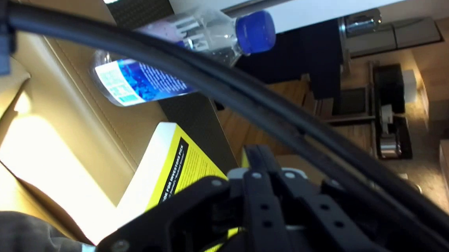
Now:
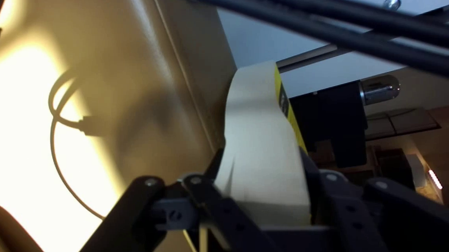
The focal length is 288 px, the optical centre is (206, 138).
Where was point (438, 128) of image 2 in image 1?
[441, 41]
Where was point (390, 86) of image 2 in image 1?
[372, 20]
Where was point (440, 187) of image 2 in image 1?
[427, 103]
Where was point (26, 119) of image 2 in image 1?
[40, 149]
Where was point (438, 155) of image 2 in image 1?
[434, 70]
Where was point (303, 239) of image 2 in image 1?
on the gripper
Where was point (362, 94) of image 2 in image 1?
[343, 28]
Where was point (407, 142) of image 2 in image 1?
[406, 57]
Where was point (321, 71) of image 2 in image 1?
[301, 8]
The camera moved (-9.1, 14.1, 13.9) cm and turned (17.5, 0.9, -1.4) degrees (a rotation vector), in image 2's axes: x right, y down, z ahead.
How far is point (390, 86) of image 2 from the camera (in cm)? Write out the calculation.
Same point in image 1: (372, 20)
Lens distortion: small
Corrected for the turn = (372, 20) rotated by (-17.5, -0.9, 1.4) degrees = (356, 118)
Disparity in x = 356 - 390 = -34 px
Pixels from centre = 356 - 206 = 150 px
Depth = (focal length * move right - pixels from centre * move ahead) / disparity = (288 * (-9.1) - 150 * 13.9) / (-34) = (-2620.8 - 2085) / (-34) = -4705.8 / (-34) = 138.4 cm
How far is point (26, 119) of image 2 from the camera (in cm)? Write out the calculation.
Same point in image 1: (40, 149)
Lens distortion: small
Corrected for the turn = (40, 149) rotated by (-17.5, -0.9, 1.4) degrees = (22, 237)
Disparity in y = 237 - 119 = 118 px
Pixels from centre = 237 - 138 = 99 px
Depth = (focal length * move down - pixels from centre * move ahead) / disparity = (288 * 14.1 - 99 * 13.9) / 118 = (4060.8 - 1376.1) / 118 = 2684.7 / 118 = 22.8 cm
